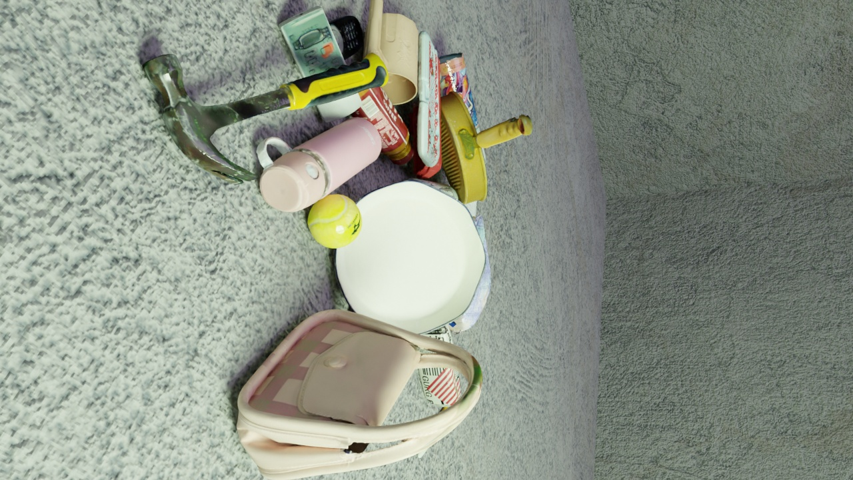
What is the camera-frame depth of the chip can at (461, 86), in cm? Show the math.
Opposite edges: (458, 53), (474, 127)
Real size parallel to the image plane ≈ 14.6 cm
Size in the image = sqrt((474 - 458)^2 + (127 - 53)^2) = 76 px
Focal length ≈ 610 px
Depth = focal length * real size / size in the image = 610 * 14.6 / 76 = 117.2 cm
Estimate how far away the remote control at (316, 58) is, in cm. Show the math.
Opposite edges: (300, 14), (347, 116)
Real size parallel to the image plane ≈ 13.9 cm
Size in the image = sqrt((347 - 300)^2 + (116 - 14)^2) = 112 px
Depth = focal length * real size / size in the image = 610 * 13.9 / 112 = 75.7 cm
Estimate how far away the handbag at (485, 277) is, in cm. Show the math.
Opposite edges: (482, 217), (452, 332)
Real size parallel to the image plane ≈ 21.1 cm
Size in the image = sqrt((482 - 452)^2 + (332 - 217)^2) = 119 px
Depth = focal length * real size / size in the image = 610 * 21.1 / 119 = 108.2 cm
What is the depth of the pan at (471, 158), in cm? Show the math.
Opposite edges: (462, 98), (462, 203)
Real size parallel to the image plane ≈ 16.9 cm
Size in the image = 203 - 98 = 105 px
Depth = focal length * real size / size in the image = 610 * 16.9 / 105 = 98.2 cm
